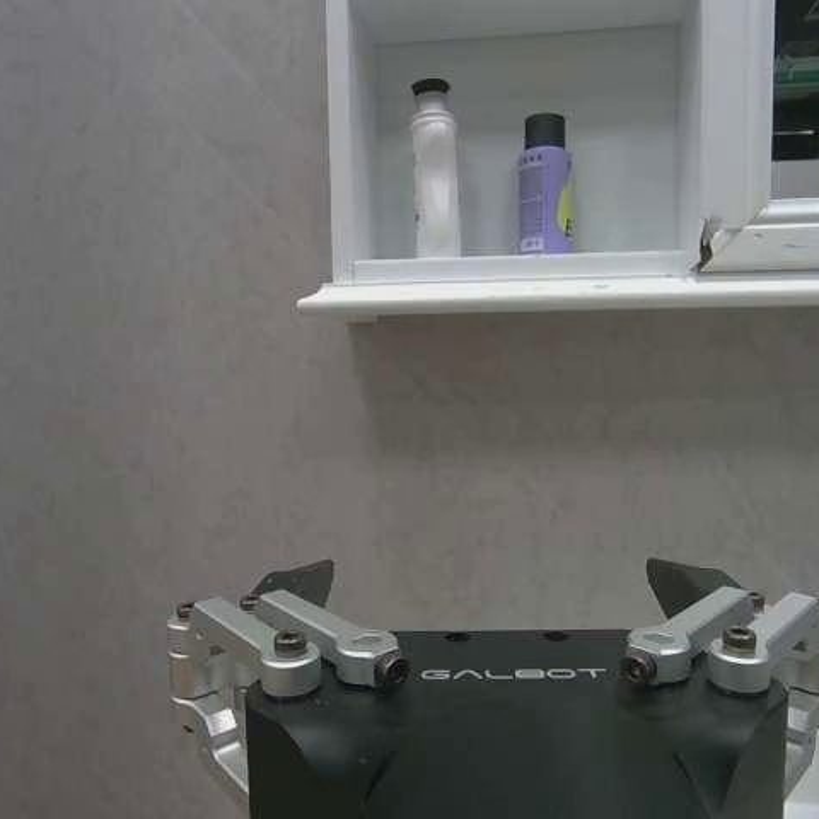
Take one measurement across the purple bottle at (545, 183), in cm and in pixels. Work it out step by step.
True size ≈ 4.4 cm
Opposite edges: (519, 183), (572, 183)
Size in pixels = 572 - 519 = 53 px
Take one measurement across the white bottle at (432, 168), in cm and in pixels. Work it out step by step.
True size ≈ 3.4 cm
Opposite edges: (415, 169), (455, 167)
Size in pixels = sqrt((455 - 415)^2 + (169 - 167)^2) = 40 px
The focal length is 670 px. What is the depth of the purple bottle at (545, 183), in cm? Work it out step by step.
Distance = focal length * true size / size in pixels = 670 * 4.4 / 53 = 55.6 cm
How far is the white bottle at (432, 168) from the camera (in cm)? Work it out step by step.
Distance = focal length * true size / size in pixels = 670 * 3.4 / 40 = 57.0 cm
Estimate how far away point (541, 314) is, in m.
0.610
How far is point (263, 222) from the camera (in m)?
0.641
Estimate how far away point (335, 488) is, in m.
0.654
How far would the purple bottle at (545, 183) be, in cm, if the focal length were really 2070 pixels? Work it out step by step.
Distance = focal length * true size / size in pixels = 2070 * 4.4 / 53 = 171.8 cm
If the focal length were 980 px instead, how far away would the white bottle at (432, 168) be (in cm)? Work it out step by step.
Distance = focal length * true size / size in pixels = 980 * 3.4 / 40 = 83.3 cm
